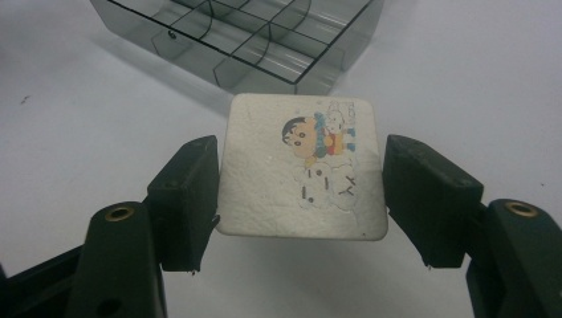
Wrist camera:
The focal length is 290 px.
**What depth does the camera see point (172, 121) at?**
I'd say 0.194 metres.

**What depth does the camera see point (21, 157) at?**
I'd say 0.181 metres.

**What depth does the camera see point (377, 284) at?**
I'd say 0.138 metres.

